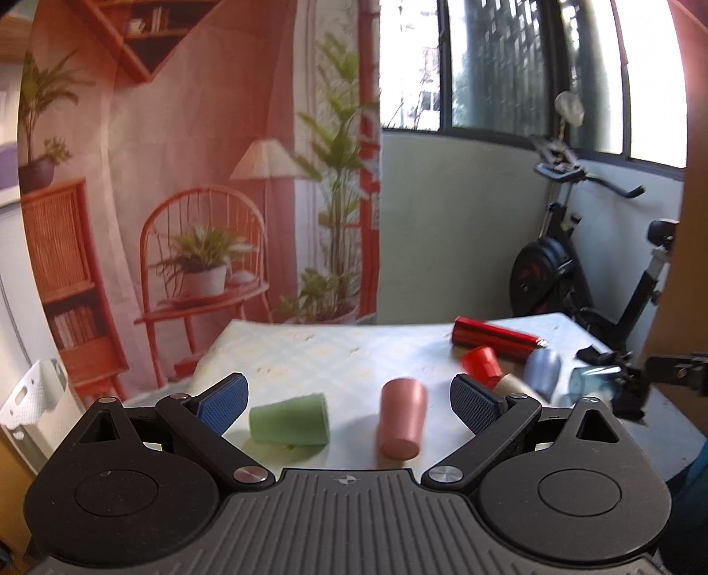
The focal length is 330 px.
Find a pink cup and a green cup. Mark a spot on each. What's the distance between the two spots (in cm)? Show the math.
Pink cup: at (402, 418), depth ~ 40.8 cm
Green cup: at (290, 419), depth ~ 39.9 cm
Gap in the image plane ~ 14.4 cm
Depth gap = 40.8 - 39.9 = 0.9 cm
Total distance = sqrt(gap in the image plane**2 + depth gap**2) = sqrt(14.4**2 + 0.9**2) = 14.4 cm
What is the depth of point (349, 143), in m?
1.09
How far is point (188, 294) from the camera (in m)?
0.91
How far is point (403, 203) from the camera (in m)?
1.51
